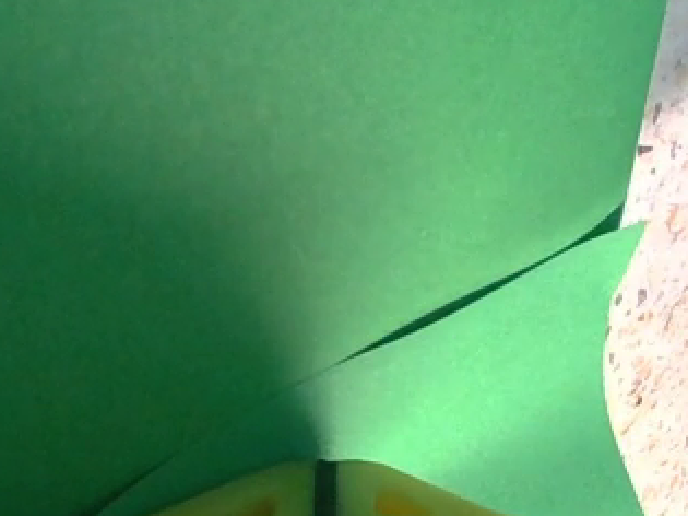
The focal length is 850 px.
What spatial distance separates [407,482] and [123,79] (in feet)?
0.157

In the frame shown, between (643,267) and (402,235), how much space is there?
0.201ft

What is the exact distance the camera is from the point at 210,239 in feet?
0.233

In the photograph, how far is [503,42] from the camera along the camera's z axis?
8.7cm

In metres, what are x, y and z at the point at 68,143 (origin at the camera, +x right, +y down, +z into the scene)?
(-0.019, -0.008, 0.059)

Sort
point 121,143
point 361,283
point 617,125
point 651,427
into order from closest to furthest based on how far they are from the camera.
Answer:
point 121,143 < point 361,283 < point 617,125 < point 651,427

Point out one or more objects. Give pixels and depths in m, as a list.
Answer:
- green paper (160, 64): 0.061 m

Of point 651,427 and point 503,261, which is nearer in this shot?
point 503,261

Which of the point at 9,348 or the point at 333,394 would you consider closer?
the point at 9,348

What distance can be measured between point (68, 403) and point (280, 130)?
28 millimetres

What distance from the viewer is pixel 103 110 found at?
0.195ft

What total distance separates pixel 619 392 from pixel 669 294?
0.019 meters

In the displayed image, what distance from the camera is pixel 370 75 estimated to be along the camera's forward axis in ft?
0.248

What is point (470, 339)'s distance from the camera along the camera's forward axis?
0.104m

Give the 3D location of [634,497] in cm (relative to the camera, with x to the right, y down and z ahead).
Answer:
(5.4, 4.4, 16.4)

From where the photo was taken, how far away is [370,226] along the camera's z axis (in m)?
0.084

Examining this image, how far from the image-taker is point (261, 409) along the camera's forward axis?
0.276 ft

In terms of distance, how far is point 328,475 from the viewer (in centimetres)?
8.5
